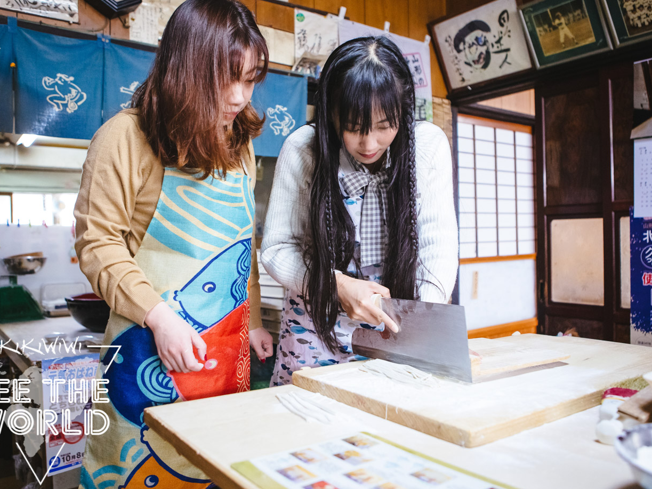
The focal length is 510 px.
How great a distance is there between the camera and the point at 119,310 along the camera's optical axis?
45.7 inches

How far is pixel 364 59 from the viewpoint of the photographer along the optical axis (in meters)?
1.34

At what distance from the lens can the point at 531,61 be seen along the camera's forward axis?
3.98 meters

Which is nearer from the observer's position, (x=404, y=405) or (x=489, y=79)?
(x=404, y=405)

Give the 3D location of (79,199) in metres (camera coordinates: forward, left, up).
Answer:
(1.20, 0.58, 0.11)

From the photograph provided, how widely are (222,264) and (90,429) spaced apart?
1.72 feet

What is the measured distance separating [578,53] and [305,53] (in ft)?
6.67

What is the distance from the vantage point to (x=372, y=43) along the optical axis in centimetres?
139

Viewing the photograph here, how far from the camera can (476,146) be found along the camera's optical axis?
5.83 meters

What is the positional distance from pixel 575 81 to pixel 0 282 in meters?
5.20

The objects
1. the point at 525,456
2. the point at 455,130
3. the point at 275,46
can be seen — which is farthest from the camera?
the point at 455,130

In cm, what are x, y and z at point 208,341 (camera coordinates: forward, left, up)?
(127, 29, -24)

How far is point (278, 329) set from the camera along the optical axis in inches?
120

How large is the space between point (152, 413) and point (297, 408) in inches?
11.9

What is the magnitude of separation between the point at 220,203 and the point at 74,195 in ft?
26.0

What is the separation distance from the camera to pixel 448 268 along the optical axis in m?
1.49

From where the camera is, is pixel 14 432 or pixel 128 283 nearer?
pixel 128 283

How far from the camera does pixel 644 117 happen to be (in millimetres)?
3349

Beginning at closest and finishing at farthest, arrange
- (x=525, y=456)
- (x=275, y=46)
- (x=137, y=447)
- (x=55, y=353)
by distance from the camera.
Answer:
(x=525, y=456) < (x=137, y=447) < (x=55, y=353) < (x=275, y=46)

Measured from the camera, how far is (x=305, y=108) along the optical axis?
3956mm

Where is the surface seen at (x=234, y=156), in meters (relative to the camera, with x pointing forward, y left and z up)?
(1.39, 0.25, 0.24)

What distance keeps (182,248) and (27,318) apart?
3.01m
